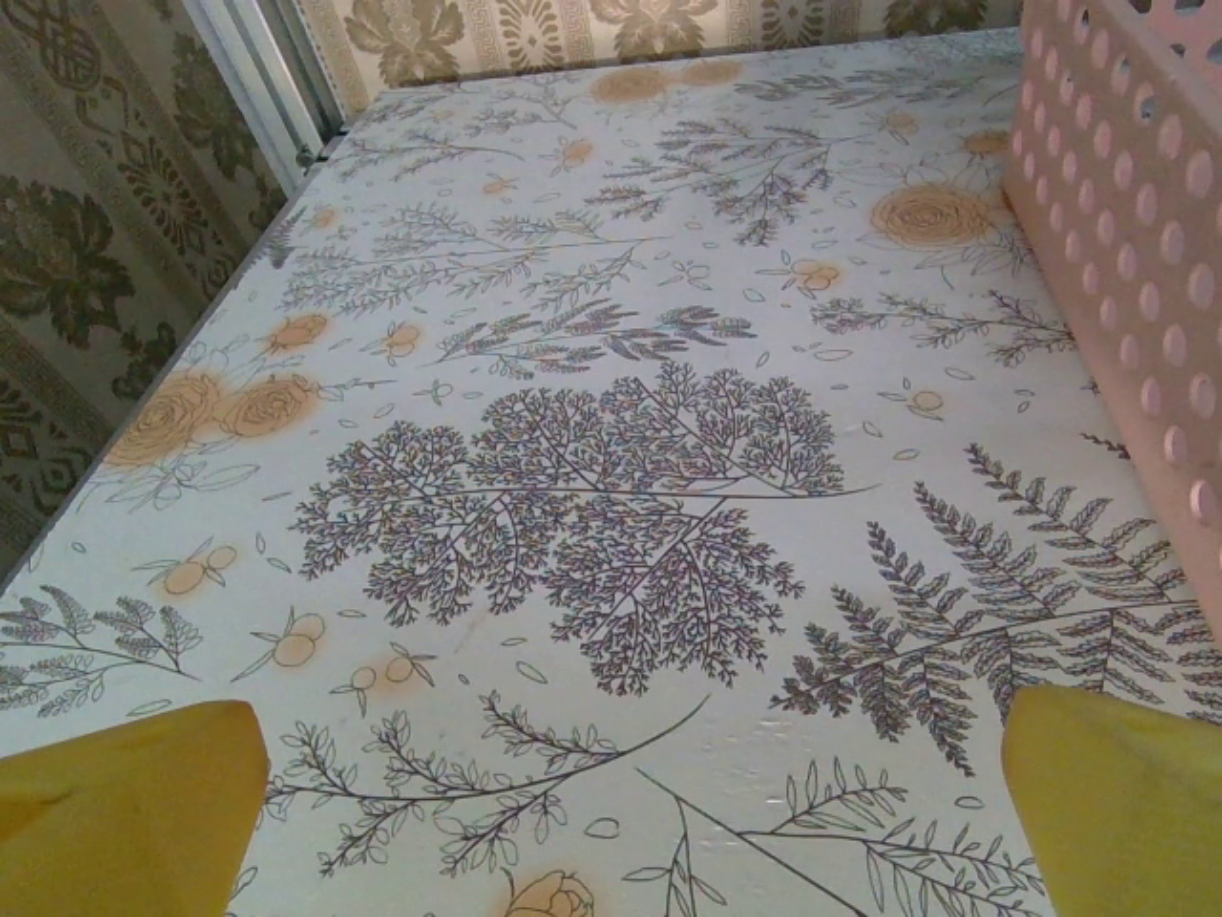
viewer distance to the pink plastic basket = 7 inches.
